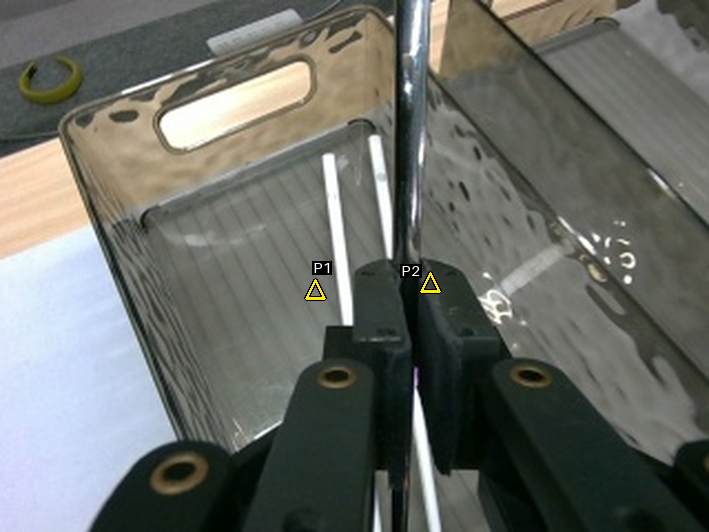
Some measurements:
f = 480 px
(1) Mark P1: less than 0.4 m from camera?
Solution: yes
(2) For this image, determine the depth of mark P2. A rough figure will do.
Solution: approx. 0.09 m
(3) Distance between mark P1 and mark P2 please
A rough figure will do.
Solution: approx. 0.16 m
